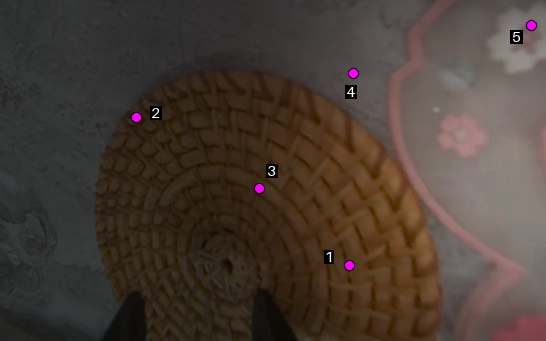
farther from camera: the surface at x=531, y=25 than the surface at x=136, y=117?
no
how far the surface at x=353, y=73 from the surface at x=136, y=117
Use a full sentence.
Going straight from the surface at x=353, y=73 to the surface at x=136, y=117 covers 6.5 cm.
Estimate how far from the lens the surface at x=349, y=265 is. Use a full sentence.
The photo places the surface at x=349, y=265 at a depth of 9.7 cm.
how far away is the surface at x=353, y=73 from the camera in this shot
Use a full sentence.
The distance between the lens and the surface at x=353, y=73 is 8.8 cm.
